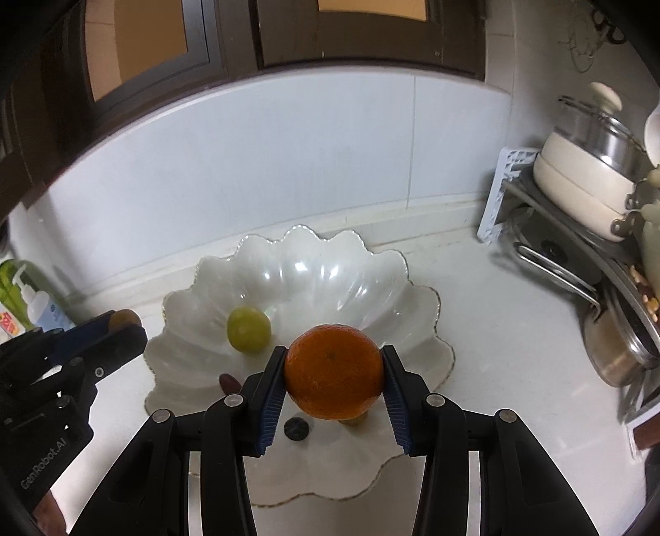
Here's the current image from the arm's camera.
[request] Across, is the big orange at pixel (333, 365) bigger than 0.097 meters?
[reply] No
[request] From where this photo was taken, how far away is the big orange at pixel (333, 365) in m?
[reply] About 0.096 meters
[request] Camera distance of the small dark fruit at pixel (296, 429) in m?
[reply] About 0.193 meters
